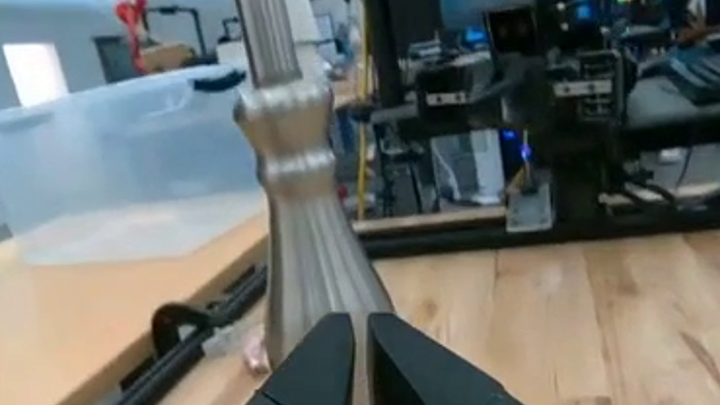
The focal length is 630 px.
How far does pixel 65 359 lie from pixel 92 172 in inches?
15.14

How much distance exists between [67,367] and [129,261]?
37.8 cm

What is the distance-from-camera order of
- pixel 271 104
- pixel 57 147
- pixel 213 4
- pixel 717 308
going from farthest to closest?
pixel 213 4 > pixel 57 147 > pixel 717 308 > pixel 271 104

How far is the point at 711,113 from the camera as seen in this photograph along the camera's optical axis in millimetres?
1071

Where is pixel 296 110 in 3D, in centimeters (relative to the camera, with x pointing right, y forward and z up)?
(-2.5, 24.1, 3.5)

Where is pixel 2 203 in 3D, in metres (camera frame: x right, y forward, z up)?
(-0.610, 1.026, -0.001)

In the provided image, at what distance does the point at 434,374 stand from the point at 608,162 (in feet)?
2.319

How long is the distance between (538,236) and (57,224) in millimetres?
750

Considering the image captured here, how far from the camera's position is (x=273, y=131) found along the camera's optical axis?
243 mm

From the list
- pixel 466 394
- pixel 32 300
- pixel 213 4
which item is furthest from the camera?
pixel 213 4

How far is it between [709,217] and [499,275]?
0.765 feet

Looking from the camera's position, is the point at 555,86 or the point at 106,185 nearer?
the point at 555,86

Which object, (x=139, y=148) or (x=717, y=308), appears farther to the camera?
(x=139, y=148)

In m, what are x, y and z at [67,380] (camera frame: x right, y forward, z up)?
(-0.281, 0.575, -0.171)

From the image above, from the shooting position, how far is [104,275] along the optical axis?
36.38 inches

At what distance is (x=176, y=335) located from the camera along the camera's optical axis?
65.7 centimetres

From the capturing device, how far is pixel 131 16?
2.827 metres

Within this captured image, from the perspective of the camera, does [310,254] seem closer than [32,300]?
Yes

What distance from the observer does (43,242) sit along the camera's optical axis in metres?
1.028

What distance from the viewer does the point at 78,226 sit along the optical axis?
3.250 ft

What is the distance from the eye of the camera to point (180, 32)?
5776 millimetres

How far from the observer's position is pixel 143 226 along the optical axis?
953mm

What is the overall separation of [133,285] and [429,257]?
0.402 metres
